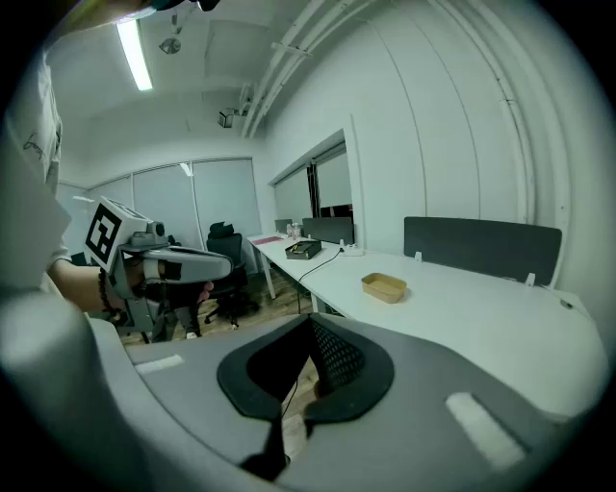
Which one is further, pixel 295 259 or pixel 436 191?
pixel 295 259

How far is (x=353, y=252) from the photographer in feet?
3.23

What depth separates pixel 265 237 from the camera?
229.8 centimetres

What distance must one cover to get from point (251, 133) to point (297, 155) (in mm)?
1568

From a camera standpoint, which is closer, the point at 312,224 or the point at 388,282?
the point at 388,282

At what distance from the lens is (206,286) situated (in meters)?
0.17

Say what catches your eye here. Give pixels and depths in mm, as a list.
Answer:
- container (385, 285): 554 mm

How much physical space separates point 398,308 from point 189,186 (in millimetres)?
3240

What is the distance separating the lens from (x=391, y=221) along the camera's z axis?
3.055 ft

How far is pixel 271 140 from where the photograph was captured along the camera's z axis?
2.34m

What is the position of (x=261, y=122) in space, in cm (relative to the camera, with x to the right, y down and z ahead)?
(-105.3, -267.2, 259.2)

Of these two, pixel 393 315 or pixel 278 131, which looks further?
pixel 278 131

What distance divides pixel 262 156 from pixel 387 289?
3272 millimetres

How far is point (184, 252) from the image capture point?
0.17 m

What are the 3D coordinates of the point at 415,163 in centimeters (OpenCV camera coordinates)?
(64.2, -47.6, 69.6)

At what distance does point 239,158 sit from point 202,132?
942mm

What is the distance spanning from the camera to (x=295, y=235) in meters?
1.58

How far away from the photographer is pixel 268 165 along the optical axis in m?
2.73
